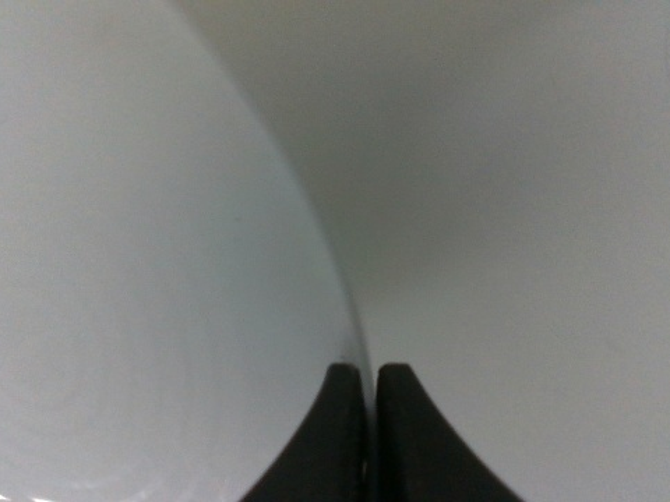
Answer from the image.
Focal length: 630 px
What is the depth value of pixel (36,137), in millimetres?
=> 141 millimetres
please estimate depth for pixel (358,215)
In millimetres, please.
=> 181 millimetres
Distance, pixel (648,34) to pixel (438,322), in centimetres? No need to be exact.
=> 9 centimetres
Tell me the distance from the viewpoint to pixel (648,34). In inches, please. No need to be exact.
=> 6 inches
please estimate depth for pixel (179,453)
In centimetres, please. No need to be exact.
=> 15 centimetres
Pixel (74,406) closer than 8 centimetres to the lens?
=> no
